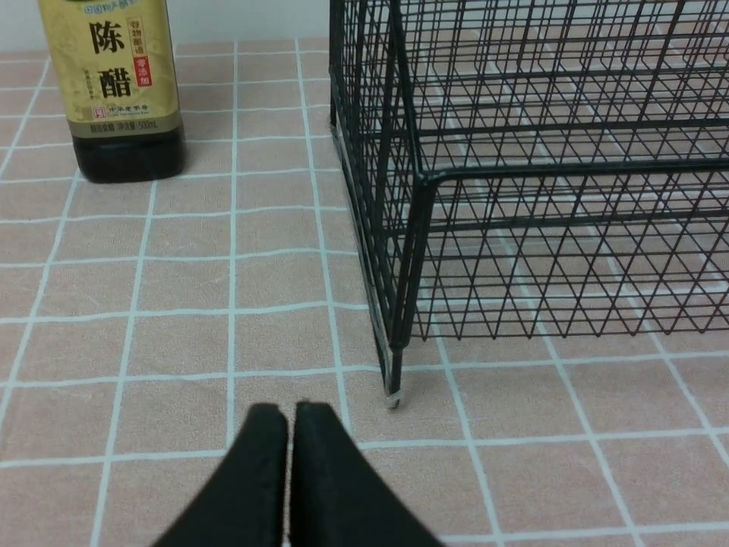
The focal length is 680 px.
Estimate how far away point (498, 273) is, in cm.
32.5
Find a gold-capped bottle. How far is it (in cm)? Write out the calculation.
Location: (120, 99)
Edge pixels: (61, 94), (175, 79)
Size in pixels = √((175 - 61)² + (94 - 79)²) = 115 px
Real size ≈ 5.8 cm
Distance from the camera = focal length · real size / size in pixels = 680 · 5.8 / 115 = 34.3 cm
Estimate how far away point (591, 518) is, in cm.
22.9
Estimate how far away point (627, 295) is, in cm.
31.3
